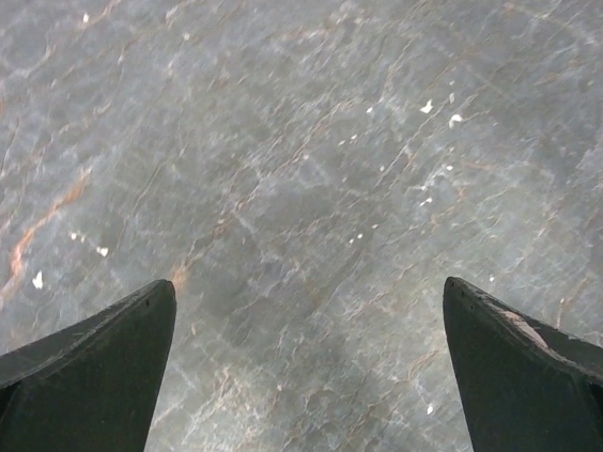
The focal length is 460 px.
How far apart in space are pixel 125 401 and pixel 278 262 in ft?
0.74

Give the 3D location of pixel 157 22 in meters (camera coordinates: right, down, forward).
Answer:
(-0.113, -0.160, 0.366)

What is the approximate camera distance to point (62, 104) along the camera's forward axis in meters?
0.35

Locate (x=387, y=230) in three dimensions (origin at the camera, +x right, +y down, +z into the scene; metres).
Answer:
(0.064, 0.003, 0.343)

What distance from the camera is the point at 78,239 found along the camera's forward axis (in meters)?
0.33

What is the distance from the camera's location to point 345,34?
37.3 centimetres

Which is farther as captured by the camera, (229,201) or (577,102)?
(577,102)

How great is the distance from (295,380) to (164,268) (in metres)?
0.12

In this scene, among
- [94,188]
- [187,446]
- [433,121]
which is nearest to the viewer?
[187,446]

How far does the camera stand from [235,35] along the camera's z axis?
368mm

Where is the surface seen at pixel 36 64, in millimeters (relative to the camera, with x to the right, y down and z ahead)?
(-201, -123, 354)

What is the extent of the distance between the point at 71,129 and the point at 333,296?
229mm

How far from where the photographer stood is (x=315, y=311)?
1.081 ft

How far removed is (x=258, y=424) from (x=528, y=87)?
0.33 meters

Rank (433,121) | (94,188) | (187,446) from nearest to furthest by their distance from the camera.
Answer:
(187,446) → (94,188) → (433,121)

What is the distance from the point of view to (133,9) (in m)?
0.37

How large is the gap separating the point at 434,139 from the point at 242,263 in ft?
0.58

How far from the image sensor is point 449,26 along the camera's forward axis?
379 mm

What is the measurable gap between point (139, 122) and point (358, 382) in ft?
0.82

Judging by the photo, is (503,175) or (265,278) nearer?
(265,278)

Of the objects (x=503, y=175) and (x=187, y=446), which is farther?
(x=503, y=175)

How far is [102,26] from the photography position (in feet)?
1.19

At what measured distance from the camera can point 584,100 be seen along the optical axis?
373 millimetres
